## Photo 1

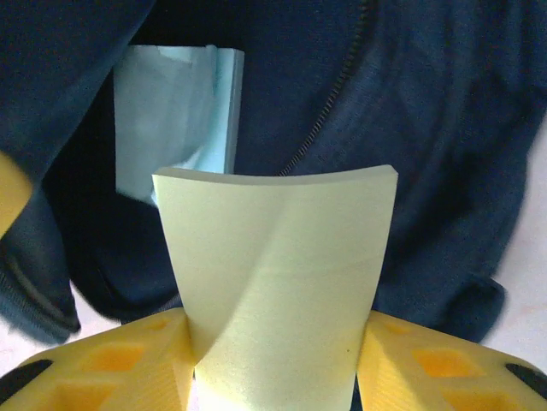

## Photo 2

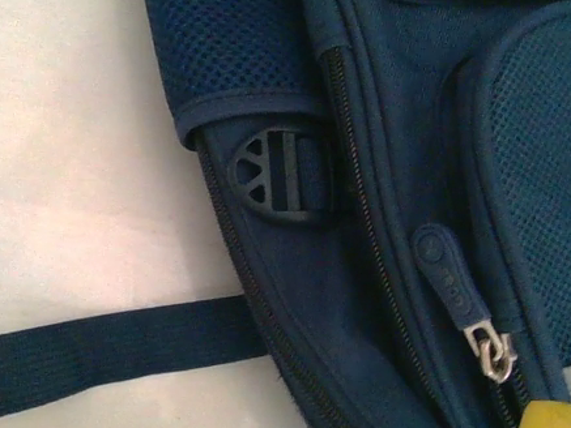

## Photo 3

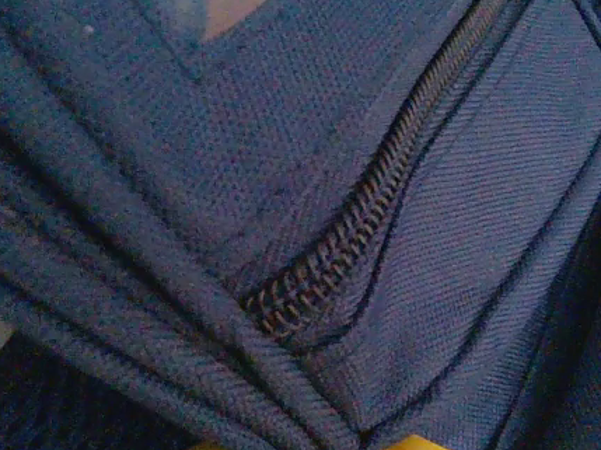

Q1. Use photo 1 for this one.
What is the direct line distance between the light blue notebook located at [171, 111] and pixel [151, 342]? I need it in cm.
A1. 11.9 centimetres

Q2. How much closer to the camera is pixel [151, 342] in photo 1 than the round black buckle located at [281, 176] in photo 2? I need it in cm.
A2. 9.2 centimetres

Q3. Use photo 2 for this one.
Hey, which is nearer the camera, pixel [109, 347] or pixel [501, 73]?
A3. pixel [501, 73]

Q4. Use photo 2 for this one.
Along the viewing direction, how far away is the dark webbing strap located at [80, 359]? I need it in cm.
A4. 17.1 centimetres

